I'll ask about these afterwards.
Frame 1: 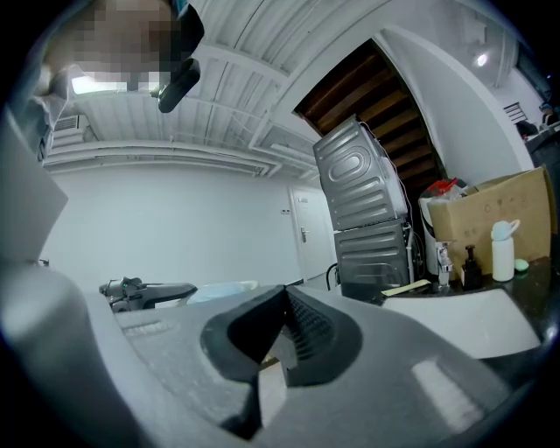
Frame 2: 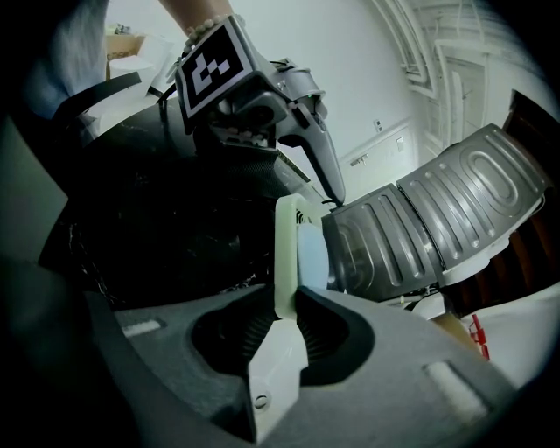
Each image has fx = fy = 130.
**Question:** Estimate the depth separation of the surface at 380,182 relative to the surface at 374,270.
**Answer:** around 1.96 m

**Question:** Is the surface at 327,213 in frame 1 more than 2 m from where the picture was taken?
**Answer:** yes

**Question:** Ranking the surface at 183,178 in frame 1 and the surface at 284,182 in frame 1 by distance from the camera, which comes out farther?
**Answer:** the surface at 284,182 in frame 1

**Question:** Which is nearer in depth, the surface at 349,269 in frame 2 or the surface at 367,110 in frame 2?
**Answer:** the surface at 349,269 in frame 2

